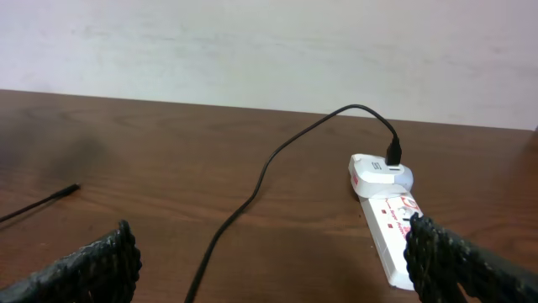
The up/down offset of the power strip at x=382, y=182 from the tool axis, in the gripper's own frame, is 9.8 cm down.
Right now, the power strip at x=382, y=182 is 26.7 cm from the gripper tips.
